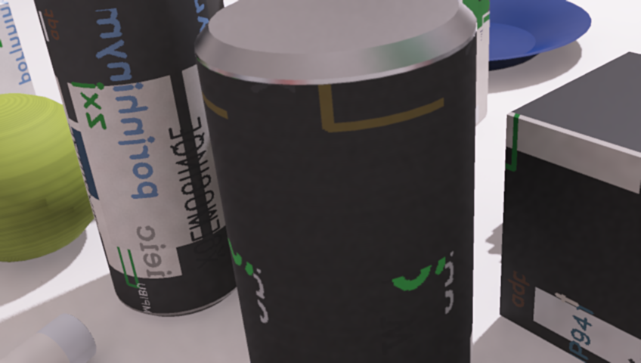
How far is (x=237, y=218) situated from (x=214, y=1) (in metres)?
0.187

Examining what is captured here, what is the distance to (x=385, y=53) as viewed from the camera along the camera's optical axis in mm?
147

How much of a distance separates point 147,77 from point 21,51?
25.5 cm

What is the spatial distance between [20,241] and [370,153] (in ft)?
0.613

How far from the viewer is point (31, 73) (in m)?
0.530

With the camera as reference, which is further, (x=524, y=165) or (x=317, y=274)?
(x=524, y=165)

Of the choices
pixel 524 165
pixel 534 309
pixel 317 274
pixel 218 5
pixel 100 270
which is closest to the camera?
pixel 317 274

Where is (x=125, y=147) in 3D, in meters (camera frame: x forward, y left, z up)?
(0.234, 0.062, 0.011)

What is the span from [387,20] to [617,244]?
0.097 meters

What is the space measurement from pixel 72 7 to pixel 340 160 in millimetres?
107

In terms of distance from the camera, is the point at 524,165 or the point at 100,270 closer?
the point at 524,165

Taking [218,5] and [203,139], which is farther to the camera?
[218,5]

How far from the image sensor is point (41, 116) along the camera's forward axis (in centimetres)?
29.1

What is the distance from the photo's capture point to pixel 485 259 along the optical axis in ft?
0.940

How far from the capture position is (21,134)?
28.2cm

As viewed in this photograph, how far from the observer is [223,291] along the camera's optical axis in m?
0.272

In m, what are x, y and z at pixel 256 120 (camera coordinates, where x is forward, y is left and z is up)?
(0.155, 0.013, 0.013)

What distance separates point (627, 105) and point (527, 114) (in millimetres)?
29

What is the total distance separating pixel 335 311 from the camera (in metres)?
0.174

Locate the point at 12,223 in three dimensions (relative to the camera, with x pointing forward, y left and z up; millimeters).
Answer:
(281, 117, -16)

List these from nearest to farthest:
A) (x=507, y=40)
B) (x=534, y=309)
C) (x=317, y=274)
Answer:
(x=317, y=274) < (x=534, y=309) < (x=507, y=40)

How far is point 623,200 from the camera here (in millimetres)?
199

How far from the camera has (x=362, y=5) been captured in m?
0.173
